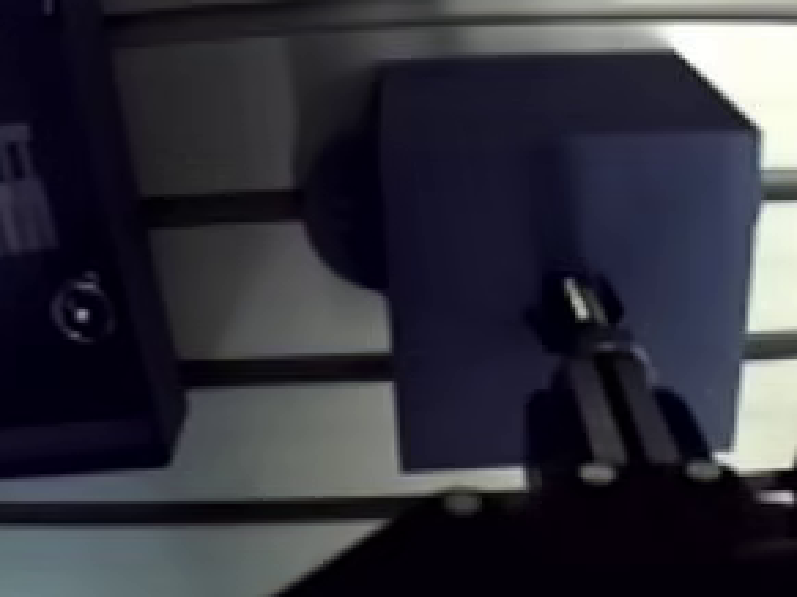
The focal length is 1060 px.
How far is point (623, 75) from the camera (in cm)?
23.2
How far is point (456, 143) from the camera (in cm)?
19.6
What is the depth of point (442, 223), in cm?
20.1
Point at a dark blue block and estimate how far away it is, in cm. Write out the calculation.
Position in the image: (573, 162)
Opposite edges: (388, 267), (752, 246)
Span in pixels = √((752 - 388)² + (267 - 246)²) = 365 px
Real span ≈ 7.3 cm
Distance = focal length × real span / span in pixels = 1060 × 7.3 / 365 = 21.2 cm
